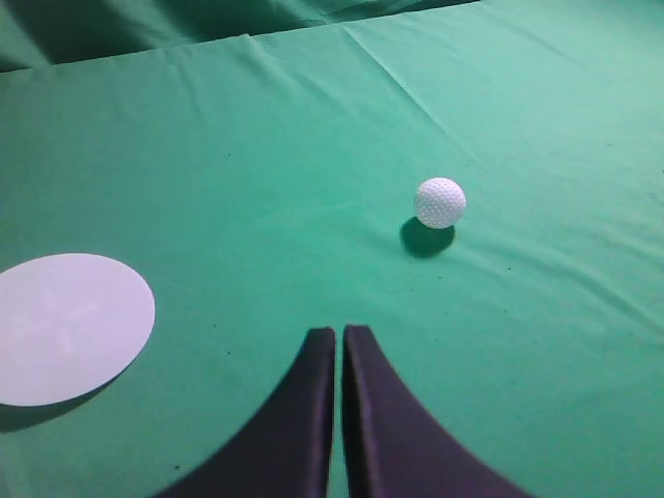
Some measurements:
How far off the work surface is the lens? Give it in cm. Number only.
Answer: 28.0
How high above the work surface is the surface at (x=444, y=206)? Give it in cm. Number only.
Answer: 3.0
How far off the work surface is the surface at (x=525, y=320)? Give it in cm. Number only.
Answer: 0.0
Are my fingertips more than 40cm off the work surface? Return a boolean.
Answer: False.
